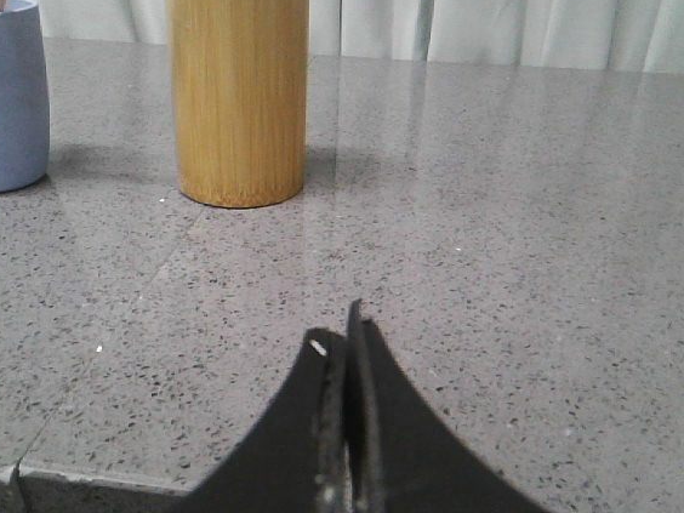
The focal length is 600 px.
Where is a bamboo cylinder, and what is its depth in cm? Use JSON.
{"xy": [237, 15], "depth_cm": 30.8}
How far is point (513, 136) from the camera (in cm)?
49.7
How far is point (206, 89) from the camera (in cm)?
32.7
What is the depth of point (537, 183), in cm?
40.8
